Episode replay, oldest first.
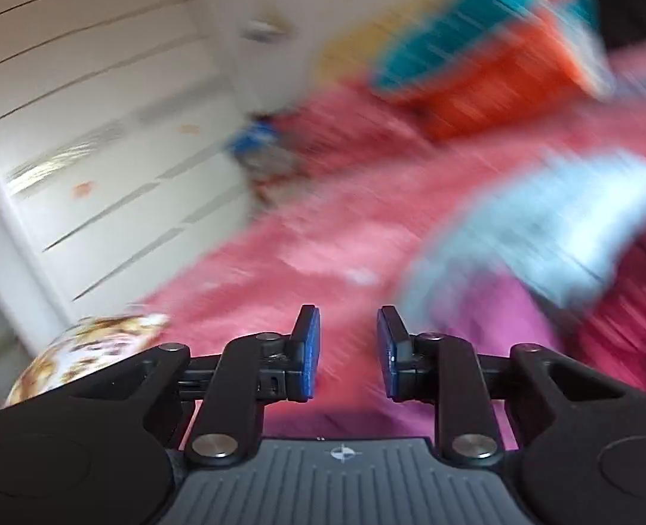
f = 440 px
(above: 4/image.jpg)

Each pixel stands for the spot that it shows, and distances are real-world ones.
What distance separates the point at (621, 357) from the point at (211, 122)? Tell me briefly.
About 2.51 meters apart.
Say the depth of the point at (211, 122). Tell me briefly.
Approximately 2.43 meters.
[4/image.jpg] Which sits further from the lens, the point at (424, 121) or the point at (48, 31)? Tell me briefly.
It would be the point at (48, 31).
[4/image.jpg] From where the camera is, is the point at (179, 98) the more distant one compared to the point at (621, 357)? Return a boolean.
True
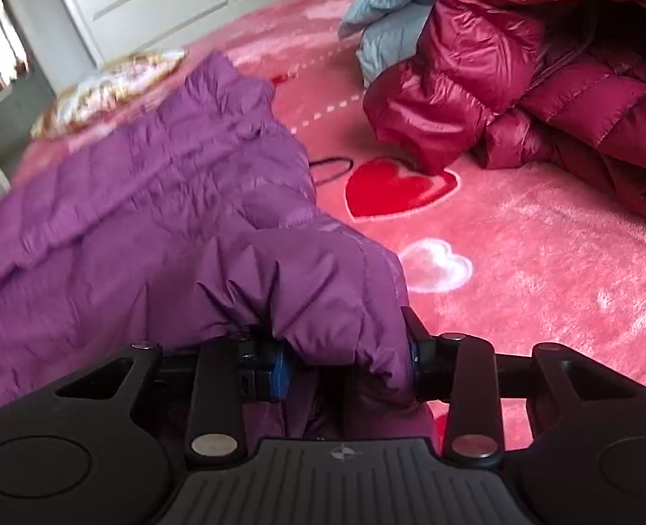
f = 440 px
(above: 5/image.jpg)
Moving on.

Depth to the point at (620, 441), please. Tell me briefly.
Roughly 0.05 meters.
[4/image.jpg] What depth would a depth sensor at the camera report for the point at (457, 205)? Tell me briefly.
0.78 meters from the camera.
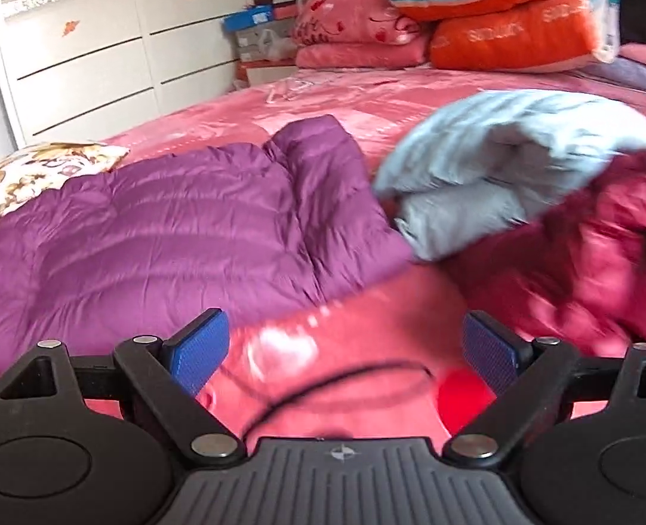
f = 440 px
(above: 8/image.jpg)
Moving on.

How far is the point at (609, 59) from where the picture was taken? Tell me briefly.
It's roughly 0.91 meters from the lens.
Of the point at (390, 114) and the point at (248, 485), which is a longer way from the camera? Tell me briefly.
The point at (390, 114), it's more distant.
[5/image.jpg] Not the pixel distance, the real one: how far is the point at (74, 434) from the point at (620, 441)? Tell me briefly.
Roughly 0.08 meters in a straight line.
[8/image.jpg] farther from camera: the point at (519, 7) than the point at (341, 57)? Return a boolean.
False
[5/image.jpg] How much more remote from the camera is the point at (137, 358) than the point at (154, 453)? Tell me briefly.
0.03 meters, approximately.
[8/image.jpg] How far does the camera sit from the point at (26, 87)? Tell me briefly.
Close to 1.69 meters.
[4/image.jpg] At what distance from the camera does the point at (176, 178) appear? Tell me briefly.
The depth is 2.32 meters.
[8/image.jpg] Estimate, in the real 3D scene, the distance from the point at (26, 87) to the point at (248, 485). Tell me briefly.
I'd say 2.35 meters.
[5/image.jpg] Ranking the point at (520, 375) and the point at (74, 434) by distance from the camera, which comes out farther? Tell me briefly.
Probably the point at (520, 375).
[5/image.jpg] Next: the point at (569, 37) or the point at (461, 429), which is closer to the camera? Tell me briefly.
Pretty sure it's the point at (461, 429).
